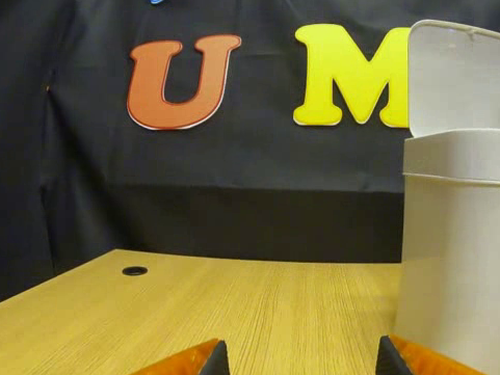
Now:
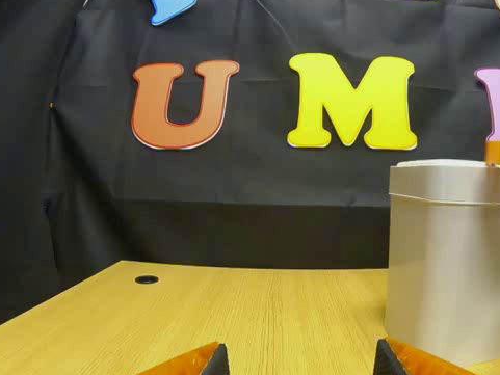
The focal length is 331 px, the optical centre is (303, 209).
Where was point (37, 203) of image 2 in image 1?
[32, 189]
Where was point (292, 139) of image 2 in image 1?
[299, 116]
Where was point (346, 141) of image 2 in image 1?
[360, 119]
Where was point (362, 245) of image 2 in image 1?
[376, 237]
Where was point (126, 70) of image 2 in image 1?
[123, 49]
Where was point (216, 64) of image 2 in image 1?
[217, 39]
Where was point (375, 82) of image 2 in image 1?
[391, 54]
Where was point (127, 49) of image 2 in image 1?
[125, 29]
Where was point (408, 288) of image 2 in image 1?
[424, 286]
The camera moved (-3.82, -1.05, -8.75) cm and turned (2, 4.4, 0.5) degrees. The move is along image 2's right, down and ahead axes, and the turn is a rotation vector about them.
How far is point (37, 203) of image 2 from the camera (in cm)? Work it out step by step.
In image 1: (32, 189)
Lens distortion: too large to triangulate
Depth ≈ 68.6 cm
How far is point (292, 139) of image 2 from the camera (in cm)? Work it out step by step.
In image 1: (299, 116)
Lens distortion: too large to triangulate
Depth ≈ 79.4 cm
